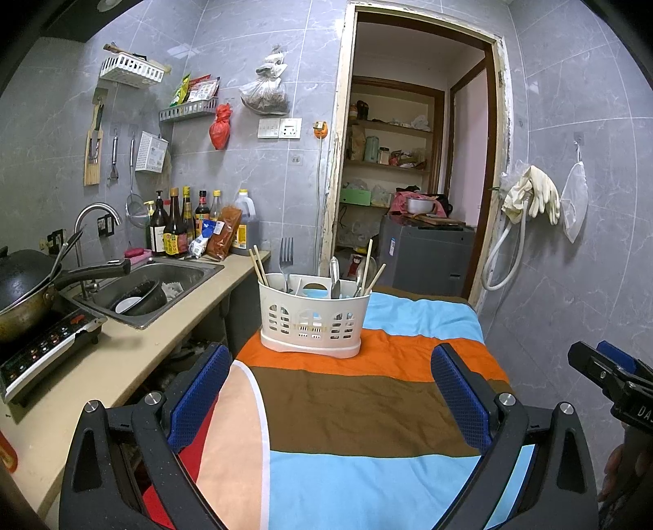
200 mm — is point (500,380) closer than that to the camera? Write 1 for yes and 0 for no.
0
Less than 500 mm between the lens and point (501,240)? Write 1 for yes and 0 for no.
0
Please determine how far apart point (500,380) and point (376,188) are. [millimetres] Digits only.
2043
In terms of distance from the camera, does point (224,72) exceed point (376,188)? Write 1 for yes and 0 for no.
0
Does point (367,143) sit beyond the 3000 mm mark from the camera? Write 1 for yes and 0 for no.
0
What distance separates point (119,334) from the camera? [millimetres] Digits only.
376
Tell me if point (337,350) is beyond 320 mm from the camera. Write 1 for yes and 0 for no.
1
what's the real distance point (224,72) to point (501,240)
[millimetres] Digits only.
1346
